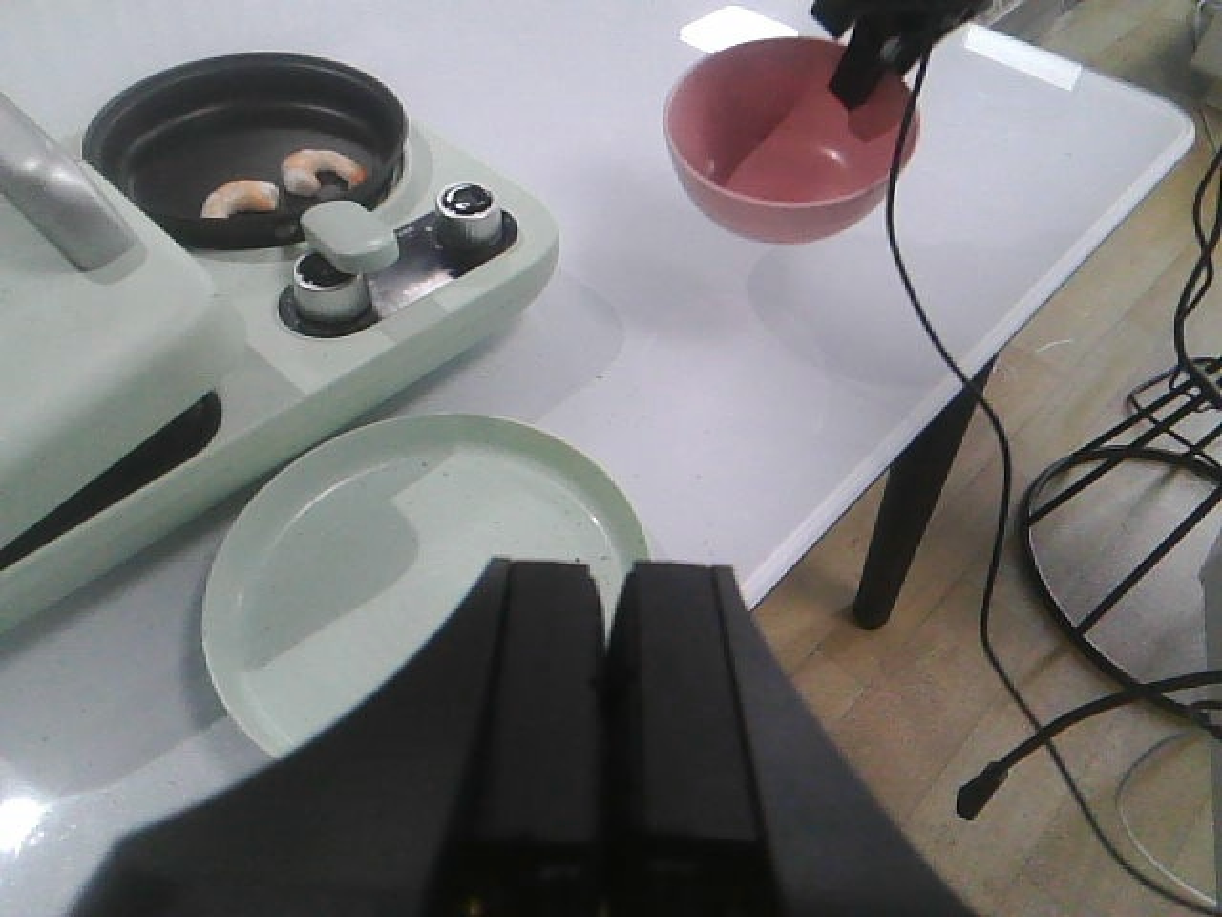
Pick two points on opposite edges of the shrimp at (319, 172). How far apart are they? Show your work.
Physical span: about 4.4 cm
Edges: (281, 172), (365, 172)
Apparent span = 365 - 281 = 84 px
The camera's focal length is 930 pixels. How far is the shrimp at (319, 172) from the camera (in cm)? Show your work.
Depth = focal length * physical span / apparent span = 930 * 4.4 / 84 = 48.7 cm
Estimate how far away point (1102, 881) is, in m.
1.088
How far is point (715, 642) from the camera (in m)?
0.096
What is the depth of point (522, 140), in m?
0.663
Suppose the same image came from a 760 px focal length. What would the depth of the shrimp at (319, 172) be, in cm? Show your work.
Depth = focal length * physical span / apparent span = 760 * 4.4 / 84 = 39.8 cm
